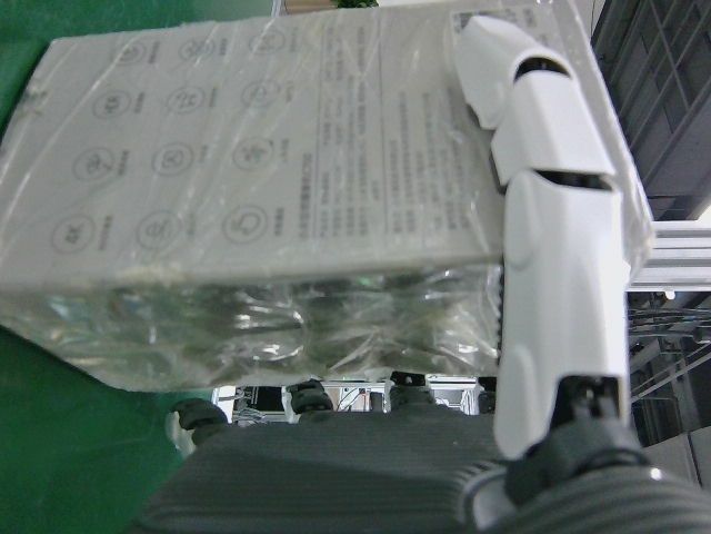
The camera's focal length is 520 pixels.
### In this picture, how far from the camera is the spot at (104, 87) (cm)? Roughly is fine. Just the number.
14

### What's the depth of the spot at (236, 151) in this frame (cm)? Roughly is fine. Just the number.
12

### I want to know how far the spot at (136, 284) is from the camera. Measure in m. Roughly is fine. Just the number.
0.11

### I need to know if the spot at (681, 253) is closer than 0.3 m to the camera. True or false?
false

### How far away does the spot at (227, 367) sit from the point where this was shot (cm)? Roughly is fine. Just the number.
15

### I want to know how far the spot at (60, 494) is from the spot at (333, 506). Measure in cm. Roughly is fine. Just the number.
13

